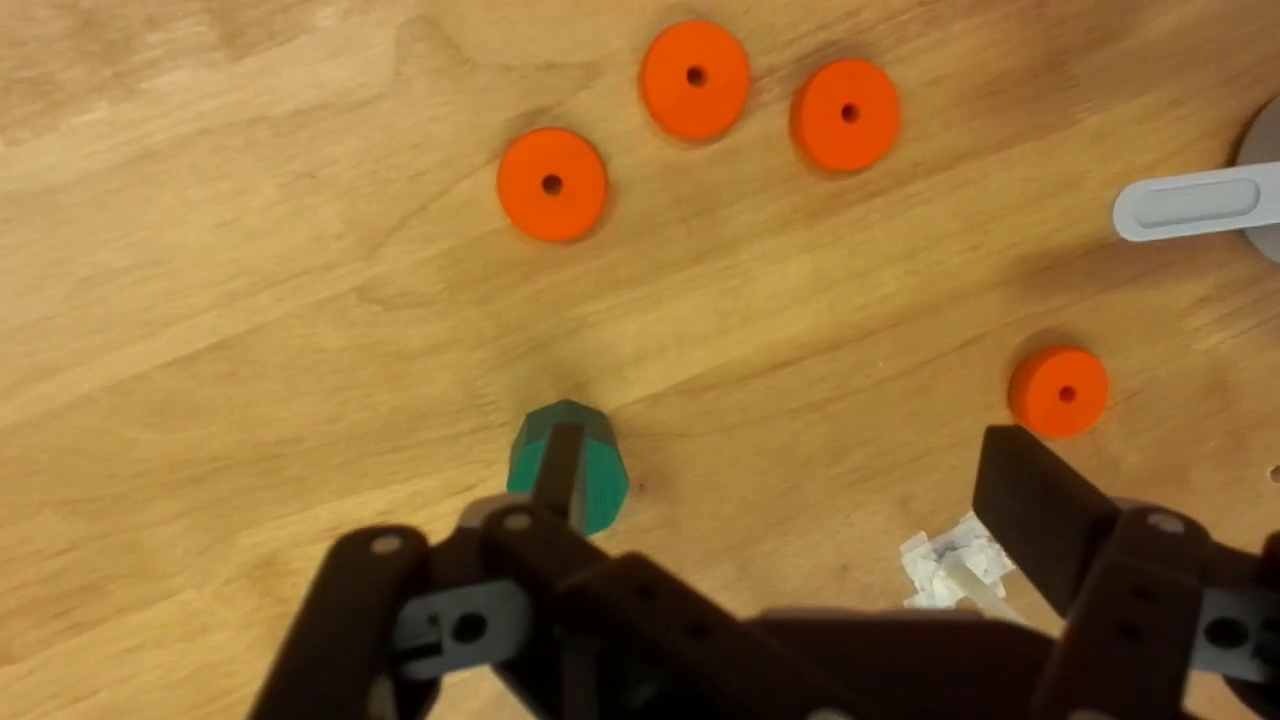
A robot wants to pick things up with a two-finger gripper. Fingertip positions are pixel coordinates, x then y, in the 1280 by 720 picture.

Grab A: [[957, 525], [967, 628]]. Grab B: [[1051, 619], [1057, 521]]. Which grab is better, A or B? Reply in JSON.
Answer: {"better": "A", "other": "misses"}

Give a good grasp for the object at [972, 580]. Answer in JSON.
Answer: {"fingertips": [[956, 610], [972, 540]]}

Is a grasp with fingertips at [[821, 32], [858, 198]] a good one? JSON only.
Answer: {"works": true}

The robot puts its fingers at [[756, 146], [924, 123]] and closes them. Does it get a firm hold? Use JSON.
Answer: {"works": true}

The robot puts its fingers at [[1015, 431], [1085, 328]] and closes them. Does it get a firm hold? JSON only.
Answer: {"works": true}

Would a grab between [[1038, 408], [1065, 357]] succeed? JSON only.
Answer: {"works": false, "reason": "too_narrow"}

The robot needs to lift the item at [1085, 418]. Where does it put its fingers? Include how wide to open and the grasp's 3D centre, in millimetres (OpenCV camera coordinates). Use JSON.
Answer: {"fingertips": [[1028, 449], [1082, 321]], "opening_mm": 55, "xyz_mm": [165, 9, 295]}

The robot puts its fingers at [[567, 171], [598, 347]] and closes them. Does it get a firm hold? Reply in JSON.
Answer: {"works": false, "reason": "finger_hits_object"}

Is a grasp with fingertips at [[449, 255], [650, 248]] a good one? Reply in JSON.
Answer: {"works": false, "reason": "slips"}

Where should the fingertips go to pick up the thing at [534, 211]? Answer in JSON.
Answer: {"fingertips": [[477, 136], [622, 234]]}

